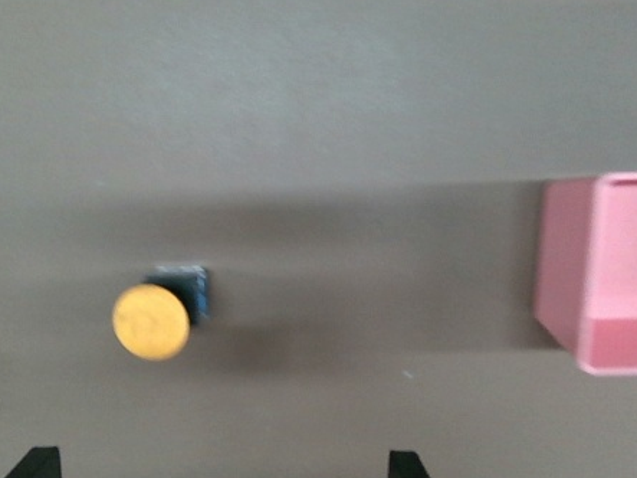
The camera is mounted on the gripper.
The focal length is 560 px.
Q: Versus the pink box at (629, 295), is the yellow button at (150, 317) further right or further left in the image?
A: Left.
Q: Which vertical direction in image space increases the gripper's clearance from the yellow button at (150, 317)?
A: Down.
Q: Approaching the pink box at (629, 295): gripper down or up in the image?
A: Up.
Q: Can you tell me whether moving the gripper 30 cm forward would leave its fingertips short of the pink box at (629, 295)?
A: No.
